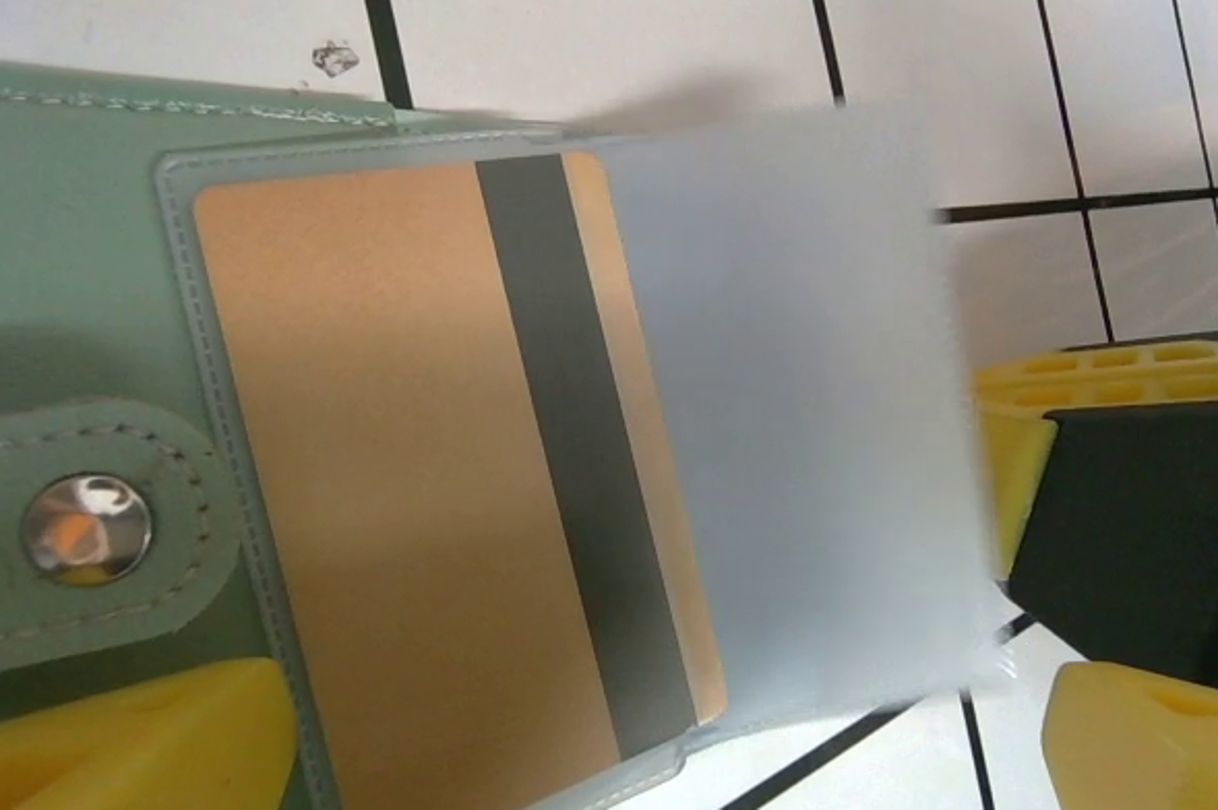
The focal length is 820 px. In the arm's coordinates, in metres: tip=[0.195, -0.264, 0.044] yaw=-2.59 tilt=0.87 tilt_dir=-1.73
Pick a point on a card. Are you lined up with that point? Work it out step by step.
Card: pixel (393, 521)
Spot straight below the gripper: (565, 672)
Gap right in the picture ≈ -0.024 m
Gap up in the picture ≈ 0.021 m
Picture right, in the arm's axes = (cos(yaw), sin(yaw)) = (cos(-2.59), sin(-2.59)) = (-0.852, -0.524)
Picture up, in the arm's axes = (-sin(yaw), cos(yaw)) = (0.524, -0.852)
Move = gap right · picture right + gap up · picture up = -0.024 · (-0.852, -0.524) + 0.021 · (0.524, -0.852) = (0.031, -0.005) m
Target = tip + move = (0.195, -0.264) + (0.031, -0.005) = (0.226, -0.269) m
Distance to move = √(0.031² + (-0.005)²) = 0.031 m
Lined up (within 0.02 m)? 0.031 ≥ 0.02, so no
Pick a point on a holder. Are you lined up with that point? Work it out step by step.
Holder: pixel (125, 232)
Spot straight below the gripper: (565, 672)
Gap right in the picture ≈ -0.055 m
Gap up in the picture ≈ 0.055 m
Picture right, in the arm's axes = (cos(yaw), sin(yaw)) = (cos(-2.59), sin(-2.59)) = (-0.852, -0.524)
Picture up, in the arm's axes = (-sin(yaw), cos(yaw)) = (0.524, -0.852)
Move = gap right · picture right + gap up · picture up = -0.055 · (-0.852, -0.524) + 0.055 · (0.524, -0.852) = (0.076, -0.018) m
Target = tip + move = (0.195, -0.264) + (0.076, -0.018) = (0.271, -0.282) m
Distance to move = √(0.076² + (-0.018)²) = 0.078 m
Lined up (within 0.02 m)? 0.078 ≥ 0.02, so no
